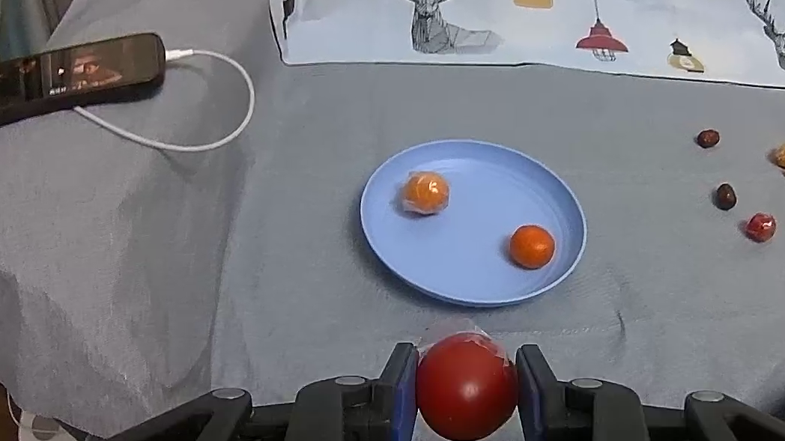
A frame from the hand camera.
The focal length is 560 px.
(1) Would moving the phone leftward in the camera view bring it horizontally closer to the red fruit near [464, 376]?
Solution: no
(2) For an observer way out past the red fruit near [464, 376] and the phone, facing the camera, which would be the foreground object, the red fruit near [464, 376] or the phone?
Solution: the phone
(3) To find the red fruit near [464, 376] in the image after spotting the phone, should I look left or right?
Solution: right
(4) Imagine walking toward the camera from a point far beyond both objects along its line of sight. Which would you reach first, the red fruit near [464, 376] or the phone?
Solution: the phone
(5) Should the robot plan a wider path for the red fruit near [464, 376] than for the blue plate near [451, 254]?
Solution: no
